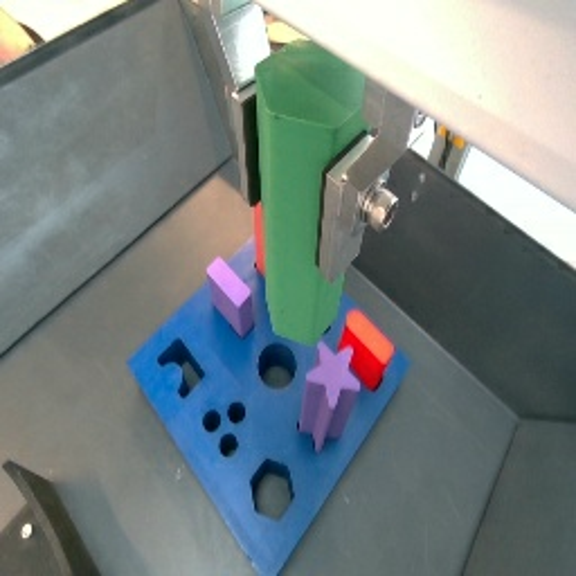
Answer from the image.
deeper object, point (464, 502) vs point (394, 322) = point (394, 322)
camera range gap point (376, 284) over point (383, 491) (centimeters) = 11.0
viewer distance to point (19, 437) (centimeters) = 40.3
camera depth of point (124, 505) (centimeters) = 37.6
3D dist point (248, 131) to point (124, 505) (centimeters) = 36.4
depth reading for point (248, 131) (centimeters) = 13.3
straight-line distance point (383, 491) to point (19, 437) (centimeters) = 41.9
